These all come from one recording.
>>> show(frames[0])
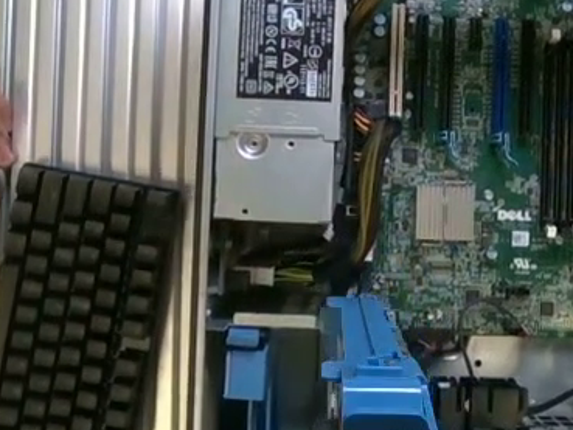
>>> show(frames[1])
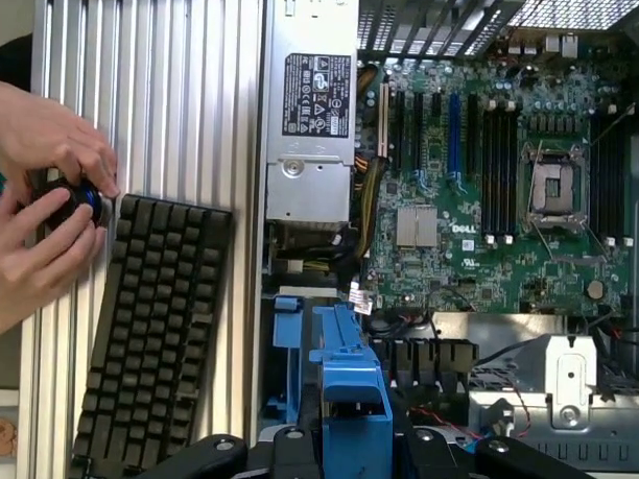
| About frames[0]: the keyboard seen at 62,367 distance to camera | 477 mm |
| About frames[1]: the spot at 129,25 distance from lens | 485 mm |
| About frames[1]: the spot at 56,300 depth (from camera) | 480 mm |
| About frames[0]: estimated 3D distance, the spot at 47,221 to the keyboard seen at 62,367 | 111 mm |
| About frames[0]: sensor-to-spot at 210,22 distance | 326 mm |
